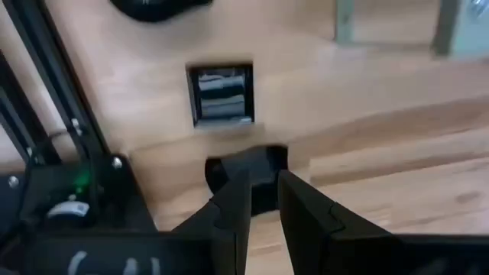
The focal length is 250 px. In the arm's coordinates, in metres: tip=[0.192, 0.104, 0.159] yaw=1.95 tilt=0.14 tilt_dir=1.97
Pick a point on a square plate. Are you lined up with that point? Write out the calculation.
Square plate: pixel (222, 93)
Spot straight below the gripper: (234, 106)
Error right in the image ≈ -0.012 m
Error up in the image ≈ 0.014 m
Image right, in the arm's axes = (cos(yaw), sin(yaw)) = (cos(1.95), sin(1.95)) = (-0.370, 0.929)
Image up, in the arm's axes = (-sin(yaw), cos(yaw)) = (-0.929, -0.370)
Move = error right × image right + error up × image up = -0.012 × (-0.370, 0.929) + 0.014 × (-0.929, -0.370) = (-0.009, -0.016) m
New position = tip + move = (0.192, 0.104) + (-0.009, -0.016) = (0.183, 0.088) m
Distance to move = √((-0.009)² + (-0.016)²) = 0.018 m
Lined up (within 0.02 m)? 0.018 < 0.02, so yes
